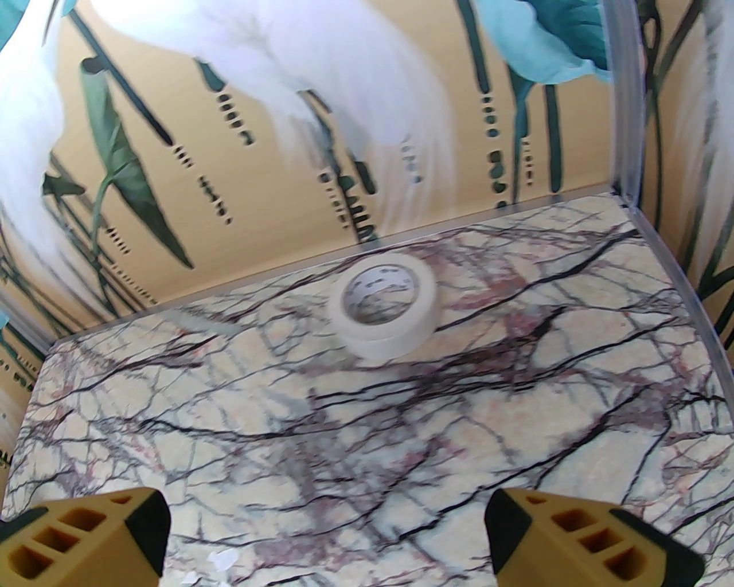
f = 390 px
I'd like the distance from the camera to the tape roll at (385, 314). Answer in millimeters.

399 mm

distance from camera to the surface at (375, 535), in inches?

10.6 in

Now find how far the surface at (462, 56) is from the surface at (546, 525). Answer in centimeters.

43.0 cm

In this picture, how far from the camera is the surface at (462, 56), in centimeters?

34.0 cm

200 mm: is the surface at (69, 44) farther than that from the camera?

Yes

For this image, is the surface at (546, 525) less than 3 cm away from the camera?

No

